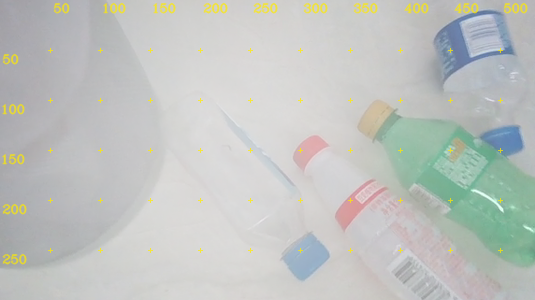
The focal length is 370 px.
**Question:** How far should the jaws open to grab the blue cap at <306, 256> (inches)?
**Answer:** 1.1 inches

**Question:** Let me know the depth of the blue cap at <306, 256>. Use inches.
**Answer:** 10.1 inches

